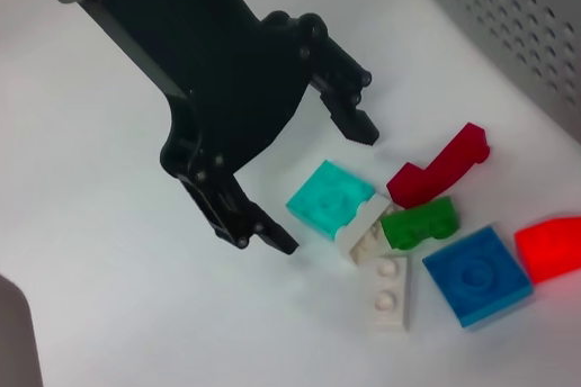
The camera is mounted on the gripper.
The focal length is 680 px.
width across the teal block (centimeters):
3.4
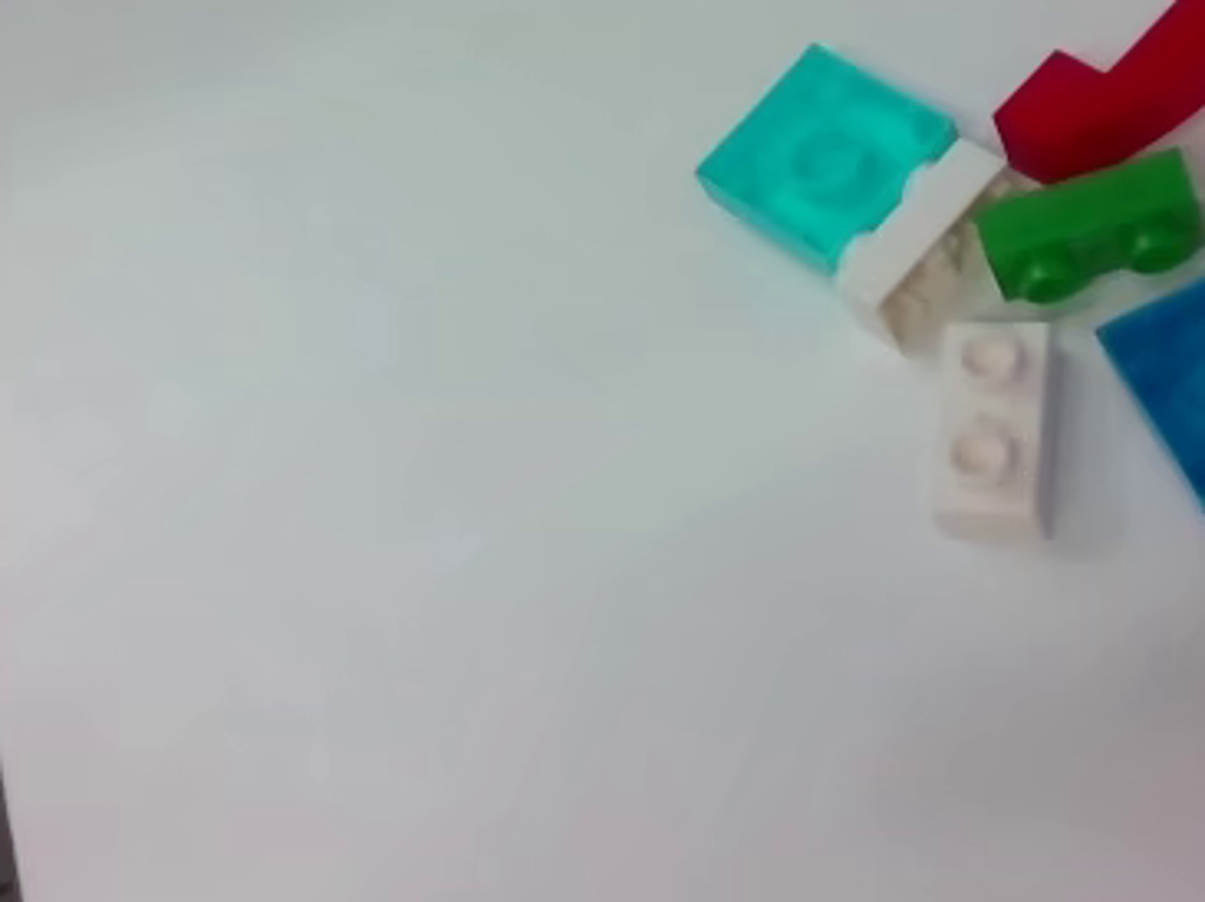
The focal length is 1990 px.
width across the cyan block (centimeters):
3.4
